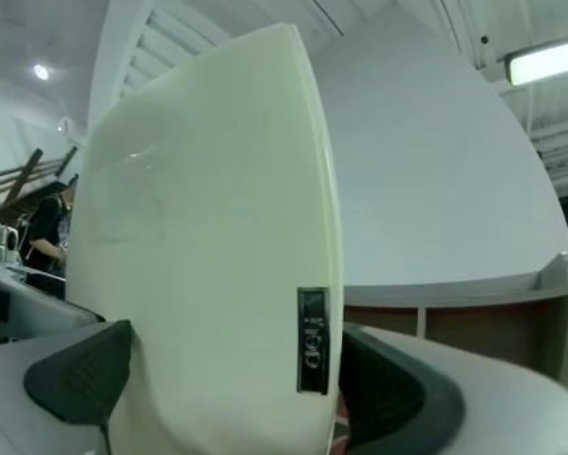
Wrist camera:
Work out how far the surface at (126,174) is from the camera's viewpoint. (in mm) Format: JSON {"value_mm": 101}
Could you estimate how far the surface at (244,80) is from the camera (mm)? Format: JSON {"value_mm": 95}
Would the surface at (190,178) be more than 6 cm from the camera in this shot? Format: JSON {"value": true}
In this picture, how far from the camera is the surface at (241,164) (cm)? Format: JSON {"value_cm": 9.4}
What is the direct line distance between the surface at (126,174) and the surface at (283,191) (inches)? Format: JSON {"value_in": 3.9}
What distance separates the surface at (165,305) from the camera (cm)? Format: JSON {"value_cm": 9.4}
